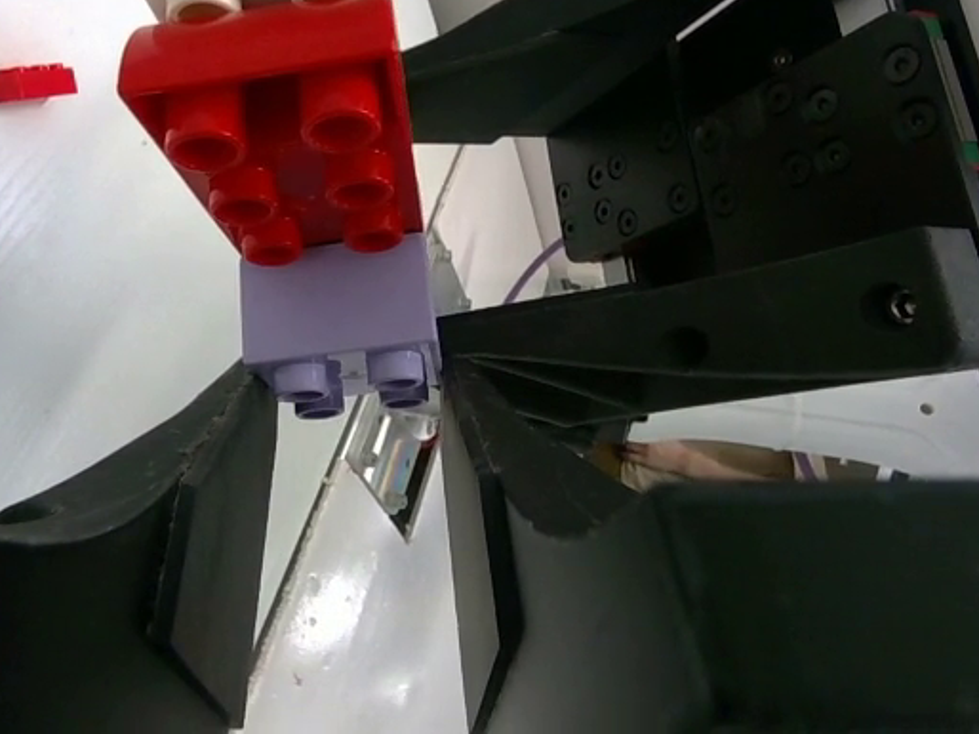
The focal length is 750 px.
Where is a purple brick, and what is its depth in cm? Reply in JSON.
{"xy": [338, 323], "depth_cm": 12.2}
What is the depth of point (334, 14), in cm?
8.3
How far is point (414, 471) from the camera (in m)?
0.56
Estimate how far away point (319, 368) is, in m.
0.13
